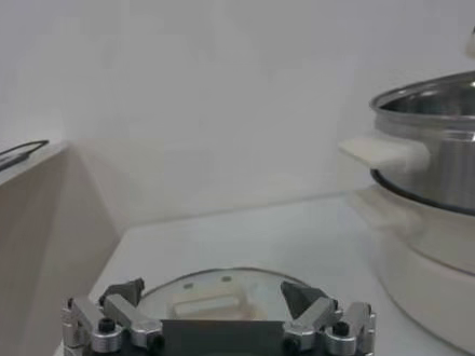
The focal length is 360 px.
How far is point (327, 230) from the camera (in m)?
0.57
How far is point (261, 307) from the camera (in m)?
0.42
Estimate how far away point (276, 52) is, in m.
0.62
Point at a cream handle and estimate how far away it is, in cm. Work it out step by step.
Location: (387, 153)
Opposite edges: (340, 149), (429, 157)
Span in the image = sqrt((429 - 340)^2 + (157 - 149)^2) = 89 px
Real span ≈ 7.6 cm
Depth = focal length * real span / span in the image = 360 * 7.6 / 89 = 30.7 cm
